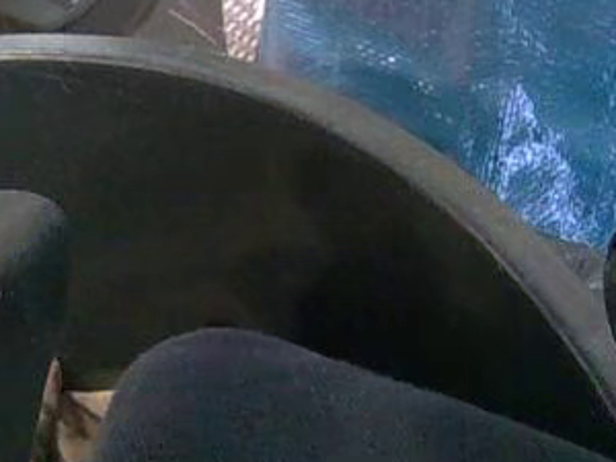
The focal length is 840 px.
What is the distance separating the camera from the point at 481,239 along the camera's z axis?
156 millimetres

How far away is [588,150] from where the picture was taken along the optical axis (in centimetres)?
30.5

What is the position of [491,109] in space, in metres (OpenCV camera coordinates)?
(0.069, -0.046, 0.314)

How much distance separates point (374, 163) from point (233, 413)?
0.223 feet

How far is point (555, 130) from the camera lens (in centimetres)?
30.6

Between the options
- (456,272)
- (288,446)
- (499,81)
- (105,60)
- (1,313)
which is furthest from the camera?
(499,81)

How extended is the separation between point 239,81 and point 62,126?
0.190 feet

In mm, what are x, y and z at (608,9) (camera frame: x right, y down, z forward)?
(93, -69, 255)

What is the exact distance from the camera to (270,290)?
0.23 metres

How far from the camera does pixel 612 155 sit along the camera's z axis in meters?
0.30

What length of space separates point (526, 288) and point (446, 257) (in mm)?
22

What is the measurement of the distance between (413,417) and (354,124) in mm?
76

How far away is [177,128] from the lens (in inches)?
8.43

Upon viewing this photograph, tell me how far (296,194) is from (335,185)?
0.01 metres

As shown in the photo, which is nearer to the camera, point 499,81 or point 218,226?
point 218,226

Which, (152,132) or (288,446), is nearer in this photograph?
(288,446)

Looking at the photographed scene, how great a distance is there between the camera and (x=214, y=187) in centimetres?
22.0

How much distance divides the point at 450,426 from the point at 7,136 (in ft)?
0.52

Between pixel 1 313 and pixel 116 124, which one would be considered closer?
pixel 1 313

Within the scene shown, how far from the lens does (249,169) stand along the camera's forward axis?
0.21 m

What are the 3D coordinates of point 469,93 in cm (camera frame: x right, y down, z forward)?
(6.1, -5.2, 31.4)

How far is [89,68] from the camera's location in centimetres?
21.2

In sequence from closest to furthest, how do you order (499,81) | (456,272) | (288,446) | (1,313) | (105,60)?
(1,313)
(288,446)
(456,272)
(105,60)
(499,81)
